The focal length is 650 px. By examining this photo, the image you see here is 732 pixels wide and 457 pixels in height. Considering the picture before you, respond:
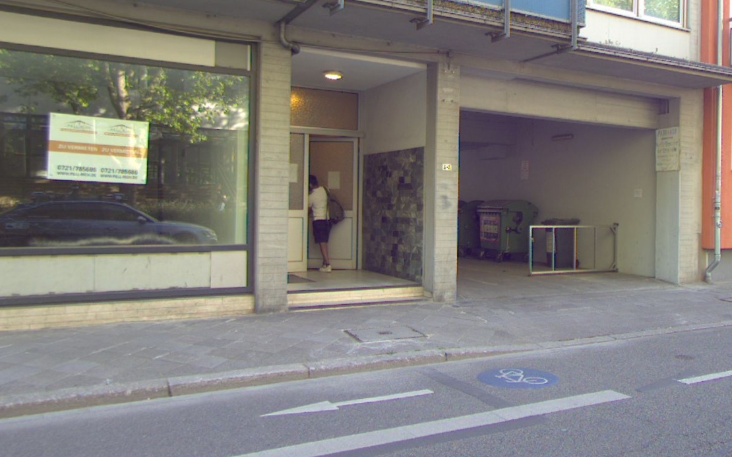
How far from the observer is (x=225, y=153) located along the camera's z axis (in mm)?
9234

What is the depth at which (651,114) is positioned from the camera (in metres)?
12.0

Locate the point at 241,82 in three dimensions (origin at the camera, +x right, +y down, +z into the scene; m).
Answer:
(-1.64, -1.88, 8.80)

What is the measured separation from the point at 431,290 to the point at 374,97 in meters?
3.53

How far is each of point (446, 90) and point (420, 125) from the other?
65cm

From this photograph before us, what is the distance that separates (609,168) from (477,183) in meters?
4.89

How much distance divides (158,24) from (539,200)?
10152 millimetres

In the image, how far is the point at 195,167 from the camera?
1172 cm

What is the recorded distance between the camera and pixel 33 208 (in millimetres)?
19982

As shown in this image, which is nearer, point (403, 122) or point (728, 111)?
point (403, 122)

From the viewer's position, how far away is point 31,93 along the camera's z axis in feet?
45.1

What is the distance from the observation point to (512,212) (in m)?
14.9

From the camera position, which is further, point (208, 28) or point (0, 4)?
point (208, 28)

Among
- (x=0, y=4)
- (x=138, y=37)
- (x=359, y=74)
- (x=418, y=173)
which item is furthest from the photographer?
(x=359, y=74)

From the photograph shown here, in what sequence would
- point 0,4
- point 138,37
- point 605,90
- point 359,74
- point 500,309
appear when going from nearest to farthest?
point 0,4
point 138,37
point 500,309
point 359,74
point 605,90

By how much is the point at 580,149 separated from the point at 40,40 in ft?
34.8

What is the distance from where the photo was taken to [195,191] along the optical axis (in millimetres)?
11641

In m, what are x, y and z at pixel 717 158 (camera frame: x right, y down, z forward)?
(6.71, -1.28, 11.74)

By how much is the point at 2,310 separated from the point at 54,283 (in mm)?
534

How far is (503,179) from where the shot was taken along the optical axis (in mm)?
16654

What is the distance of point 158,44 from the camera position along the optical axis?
785 centimetres

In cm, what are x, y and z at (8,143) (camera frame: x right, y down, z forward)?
(-1014, -237, 1966)

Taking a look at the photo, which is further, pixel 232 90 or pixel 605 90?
pixel 605 90
